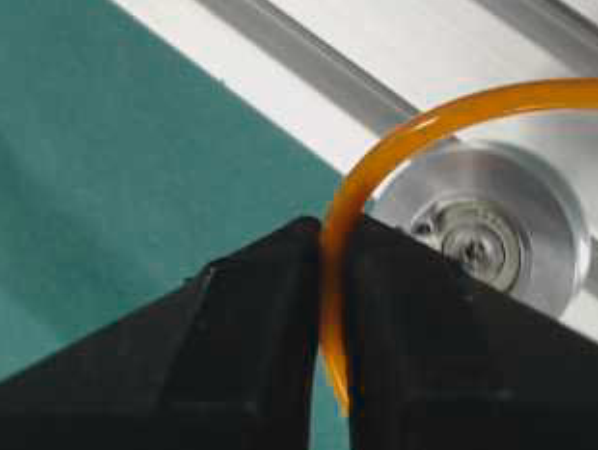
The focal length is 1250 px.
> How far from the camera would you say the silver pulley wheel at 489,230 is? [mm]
Close to 178 millimetres.
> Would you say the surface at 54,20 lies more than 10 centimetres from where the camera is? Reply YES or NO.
YES
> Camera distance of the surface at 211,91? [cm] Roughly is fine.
Roughly 26 centimetres from the viewpoint.
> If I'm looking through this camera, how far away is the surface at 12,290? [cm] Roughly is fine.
The surface at 12,290 sits about 30 centimetres away.
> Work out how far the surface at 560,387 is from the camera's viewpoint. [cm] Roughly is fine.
Depth: 9 centimetres.
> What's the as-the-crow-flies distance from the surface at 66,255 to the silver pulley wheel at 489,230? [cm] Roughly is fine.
approx 14 centimetres
